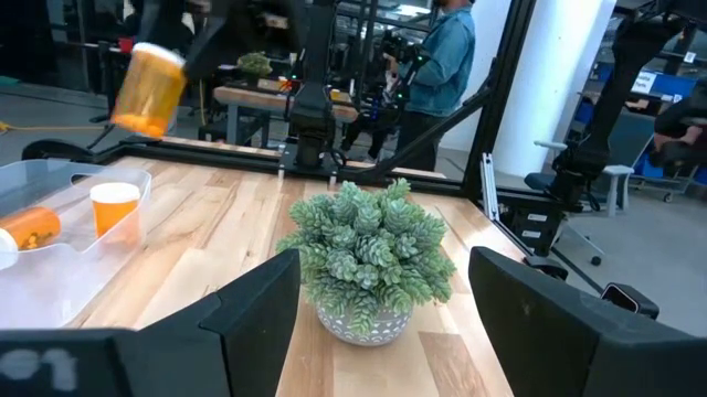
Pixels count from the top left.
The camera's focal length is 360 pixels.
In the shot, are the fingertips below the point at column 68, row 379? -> No.
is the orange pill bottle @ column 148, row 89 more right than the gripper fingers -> No.
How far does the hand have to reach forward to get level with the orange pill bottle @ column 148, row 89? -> 19 cm.
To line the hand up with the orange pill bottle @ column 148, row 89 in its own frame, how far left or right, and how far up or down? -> 17 cm to the left / 4 cm up.
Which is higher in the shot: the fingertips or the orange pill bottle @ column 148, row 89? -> The orange pill bottle @ column 148, row 89.
